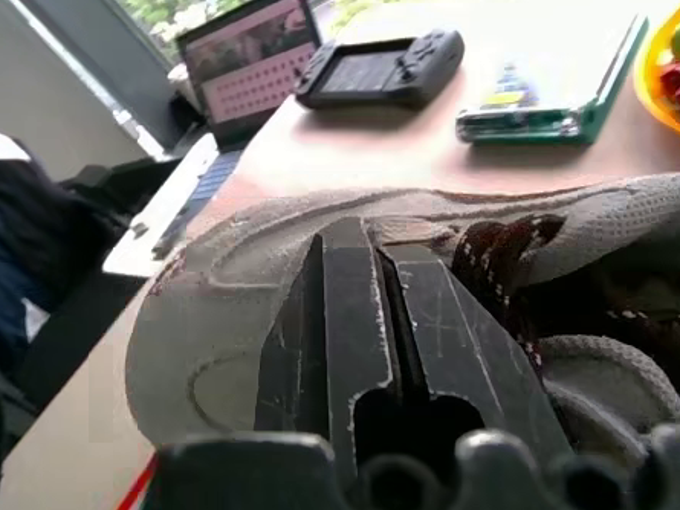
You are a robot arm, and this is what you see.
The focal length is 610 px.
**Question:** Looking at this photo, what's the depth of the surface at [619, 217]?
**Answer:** About 9.9cm from the camera.

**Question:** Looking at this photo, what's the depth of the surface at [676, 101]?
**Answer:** About 39.0cm from the camera.

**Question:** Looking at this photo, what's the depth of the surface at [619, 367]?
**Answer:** About 9.3cm from the camera.

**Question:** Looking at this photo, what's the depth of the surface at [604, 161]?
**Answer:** About 40.6cm from the camera.

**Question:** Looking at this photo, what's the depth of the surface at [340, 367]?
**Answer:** About 6.6cm from the camera.

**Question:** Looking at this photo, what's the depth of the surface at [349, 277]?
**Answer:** About 7.9cm from the camera.

